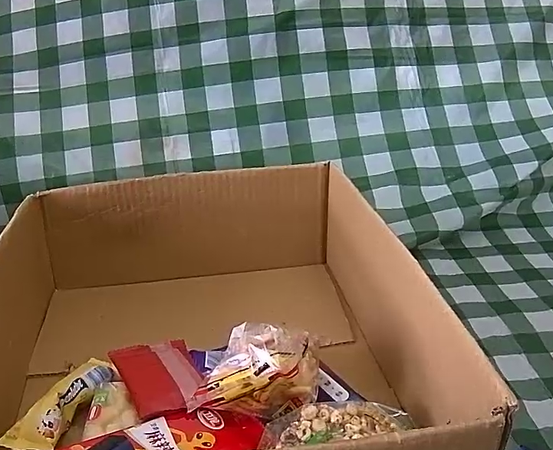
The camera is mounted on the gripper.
**Question:** Tell me which of the spot at (395, 84) and the red sachet seen at (157, 374) is more distant from the lens.
**Answer:** The spot at (395, 84).

**Question:** distance from camera to the red chip bag seen at (199, 435)?
**Answer:** Roughly 313mm.

**Question:** Out of the spot at (400, 26) and the spot at (50, 441), which one is the farther away?
**Answer:** The spot at (400, 26).

**Question:** Give me the range from the camera to the yellow wrapper seen at (57, 403).
**Answer:** Roughly 340mm.

